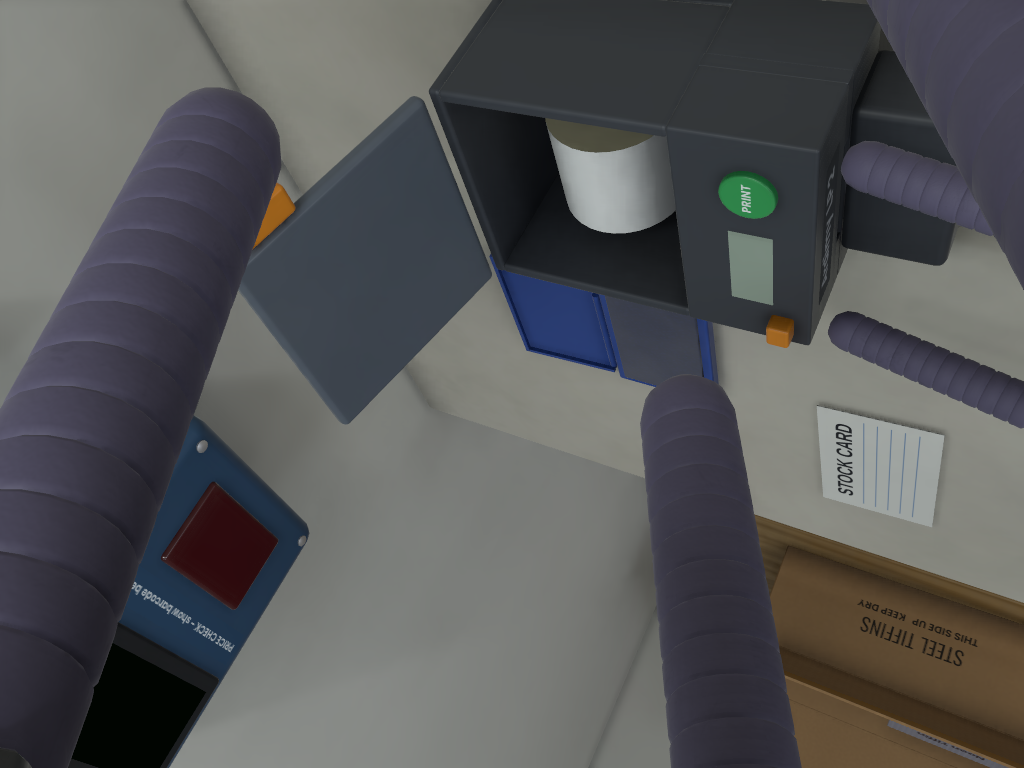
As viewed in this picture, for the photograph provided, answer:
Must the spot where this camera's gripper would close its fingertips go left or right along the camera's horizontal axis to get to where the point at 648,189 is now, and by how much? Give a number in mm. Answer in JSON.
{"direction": "right", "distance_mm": 48}

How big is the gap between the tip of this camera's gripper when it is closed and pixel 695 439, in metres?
0.048

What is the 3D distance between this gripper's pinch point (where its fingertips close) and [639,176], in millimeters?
265

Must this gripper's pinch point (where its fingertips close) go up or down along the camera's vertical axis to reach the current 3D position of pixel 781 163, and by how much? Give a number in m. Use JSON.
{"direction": "up", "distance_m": 0.044}

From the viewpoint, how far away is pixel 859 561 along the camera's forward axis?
148.2 cm

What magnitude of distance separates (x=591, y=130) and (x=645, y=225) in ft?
0.172

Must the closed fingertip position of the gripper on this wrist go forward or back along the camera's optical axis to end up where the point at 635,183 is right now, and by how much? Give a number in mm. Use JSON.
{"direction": "forward", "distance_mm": 258}

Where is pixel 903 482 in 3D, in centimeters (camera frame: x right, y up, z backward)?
(26.3, -6.6, -61.7)

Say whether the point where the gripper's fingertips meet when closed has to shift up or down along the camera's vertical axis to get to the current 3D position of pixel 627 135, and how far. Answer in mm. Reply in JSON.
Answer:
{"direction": "up", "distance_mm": 70}

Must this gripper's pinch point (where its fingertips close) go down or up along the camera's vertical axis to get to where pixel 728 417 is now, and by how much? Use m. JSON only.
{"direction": "down", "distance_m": 0.039}

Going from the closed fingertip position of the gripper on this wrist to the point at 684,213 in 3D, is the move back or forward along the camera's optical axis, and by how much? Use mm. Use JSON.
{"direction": "forward", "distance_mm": 230}

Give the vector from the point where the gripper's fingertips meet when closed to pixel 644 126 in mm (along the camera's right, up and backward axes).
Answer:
(37, 61, -200)

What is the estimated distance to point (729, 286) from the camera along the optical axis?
39.3 cm

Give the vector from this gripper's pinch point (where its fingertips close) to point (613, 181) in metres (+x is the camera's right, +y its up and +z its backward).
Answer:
(0.032, 0.054, -0.257)

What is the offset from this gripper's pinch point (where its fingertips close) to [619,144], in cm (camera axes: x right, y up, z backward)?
(3.3, 6.6, -24.4)

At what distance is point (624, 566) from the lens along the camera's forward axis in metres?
1.706

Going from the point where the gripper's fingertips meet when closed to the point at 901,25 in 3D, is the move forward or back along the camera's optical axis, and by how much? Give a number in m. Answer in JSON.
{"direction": "back", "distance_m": 0.059}

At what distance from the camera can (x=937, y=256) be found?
38.1cm

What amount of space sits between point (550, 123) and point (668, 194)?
0.201 feet

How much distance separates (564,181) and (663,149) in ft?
0.162
